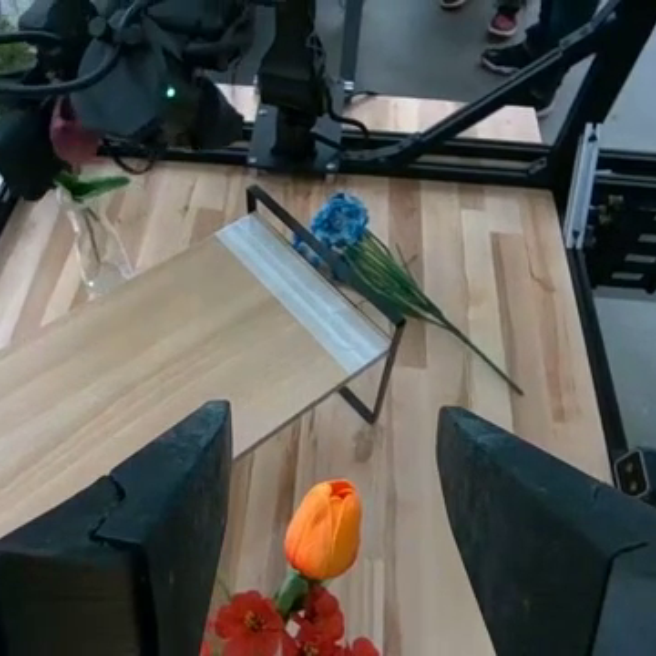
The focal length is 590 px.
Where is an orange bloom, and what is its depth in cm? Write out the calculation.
Pixel: (319, 545)
Endpoints: (322, 483), (322, 578)
Size in pixels = 578 - 483 = 95 px
True size ≈ 4.1 cm
Distance = focal length × true size / size in pixels = 590 × 4.1 / 95 = 25.5 cm
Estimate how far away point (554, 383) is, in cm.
64.7
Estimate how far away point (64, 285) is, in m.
0.71
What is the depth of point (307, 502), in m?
0.27
